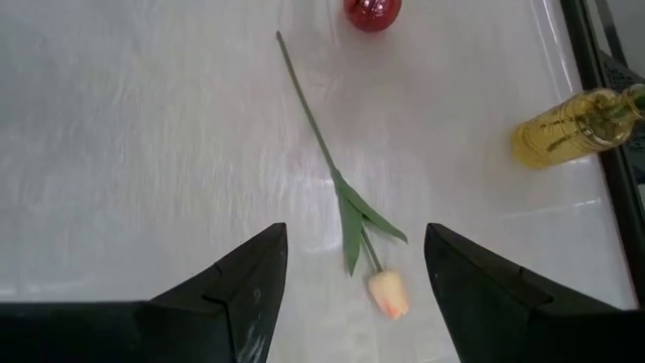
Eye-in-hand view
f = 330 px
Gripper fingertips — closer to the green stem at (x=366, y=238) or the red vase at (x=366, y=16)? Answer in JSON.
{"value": "green stem"}
